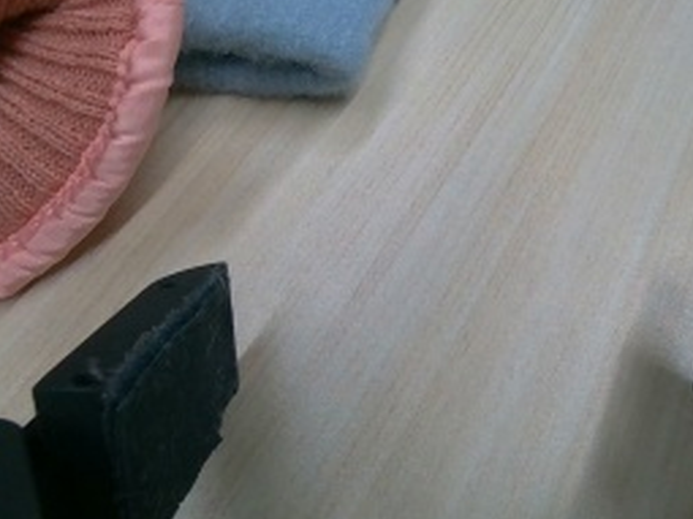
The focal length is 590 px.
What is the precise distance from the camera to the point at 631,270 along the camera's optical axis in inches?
4.26

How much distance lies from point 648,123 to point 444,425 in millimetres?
81

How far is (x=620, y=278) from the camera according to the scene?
108mm

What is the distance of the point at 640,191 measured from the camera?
0.380ft

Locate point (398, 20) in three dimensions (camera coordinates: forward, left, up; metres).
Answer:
(0.145, -0.013, 0.059)

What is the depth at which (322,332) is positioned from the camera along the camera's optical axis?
0.109 metres

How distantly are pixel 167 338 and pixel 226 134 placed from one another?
0.070 m

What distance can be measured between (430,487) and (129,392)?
0.053 m

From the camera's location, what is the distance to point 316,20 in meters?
0.121

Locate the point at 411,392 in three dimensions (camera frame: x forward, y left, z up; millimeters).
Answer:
(102, -12, -23)

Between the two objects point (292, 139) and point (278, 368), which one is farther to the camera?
point (292, 139)

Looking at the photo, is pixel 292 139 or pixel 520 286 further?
pixel 292 139

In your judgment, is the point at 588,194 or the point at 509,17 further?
the point at 509,17

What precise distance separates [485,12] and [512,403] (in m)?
0.098

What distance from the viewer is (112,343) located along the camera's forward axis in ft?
0.227

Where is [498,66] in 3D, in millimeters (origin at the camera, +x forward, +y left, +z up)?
(135, -36, 45)

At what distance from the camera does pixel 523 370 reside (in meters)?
0.102

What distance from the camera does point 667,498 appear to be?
3.52 inches

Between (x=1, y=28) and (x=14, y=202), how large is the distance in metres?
0.029

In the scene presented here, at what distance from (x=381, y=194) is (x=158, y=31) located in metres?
0.049

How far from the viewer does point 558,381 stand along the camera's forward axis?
100 millimetres
